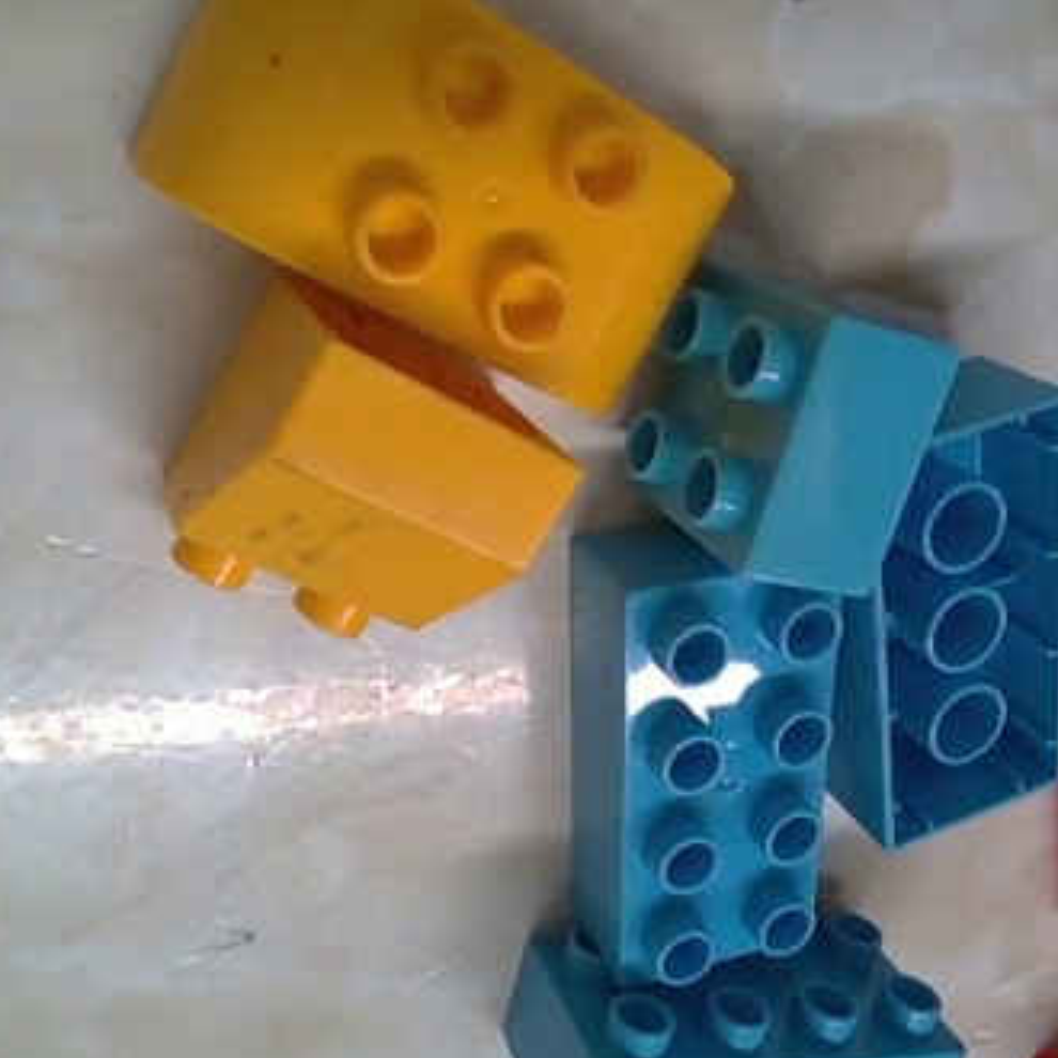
Operator: Once the picture is given a quarter turn to the left, is the blue lego at (806, 1056) positioned higher or lower than the yellow lego at (357, 123)?
a) higher
b) lower
Robot: a)
Operator: To nest the yellow lego at (357, 123) onto the blue brick at (953, 652), which horizontal direction must the yellow lego at (357, 123) move as the camera sees it: left or right?
a) left
b) right
Robot: b)
Operator: To slide the blue lego at (806, 1056) to the horizontal centre of the photo, which way should it move, left or right?
a) right
b) left
Robot: b)
Operator: If a horizontal line swept up the image from its bottom edge, which would it touch first, the blue brick at (953, 652) or the yellow lego at (357, 123)?
a) the blue brick
b) the yellow lego
Robot: a)
Operator: Reading the image from its top edge downward, does the blue lego at (806, 1056) come after the yellow lego at (357, 123)?
a) no
b) yes
Robot: b)
